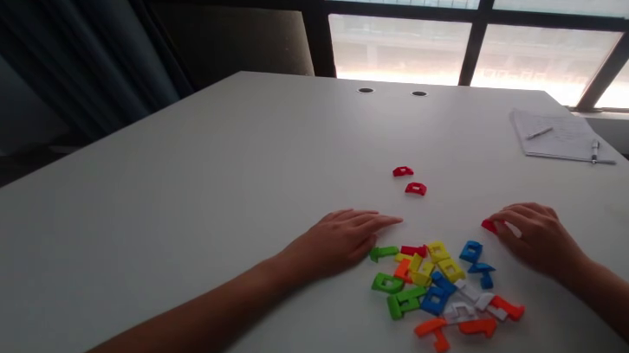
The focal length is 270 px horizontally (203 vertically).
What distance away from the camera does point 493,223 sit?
1.184 ft

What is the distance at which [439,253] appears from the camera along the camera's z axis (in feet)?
1.16

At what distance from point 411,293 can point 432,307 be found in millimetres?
32

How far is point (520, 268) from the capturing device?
30.7 centimetres

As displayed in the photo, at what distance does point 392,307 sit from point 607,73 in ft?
6.54

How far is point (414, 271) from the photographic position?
0.35m

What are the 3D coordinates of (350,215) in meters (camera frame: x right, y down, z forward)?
(0.056, 0.079, 0.420)

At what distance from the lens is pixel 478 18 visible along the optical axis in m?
1.07

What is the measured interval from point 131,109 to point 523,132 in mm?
2003

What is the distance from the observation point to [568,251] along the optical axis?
0.26 meters

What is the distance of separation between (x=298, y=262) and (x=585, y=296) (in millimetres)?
358

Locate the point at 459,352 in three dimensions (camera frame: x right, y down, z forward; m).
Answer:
(0.153, 0.256, 0.268)

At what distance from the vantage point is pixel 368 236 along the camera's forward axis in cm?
38.5

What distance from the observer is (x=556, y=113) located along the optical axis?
26.22 inches

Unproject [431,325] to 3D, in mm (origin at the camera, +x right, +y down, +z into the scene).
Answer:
(128, 224, 287)

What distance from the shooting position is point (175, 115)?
3.229ft
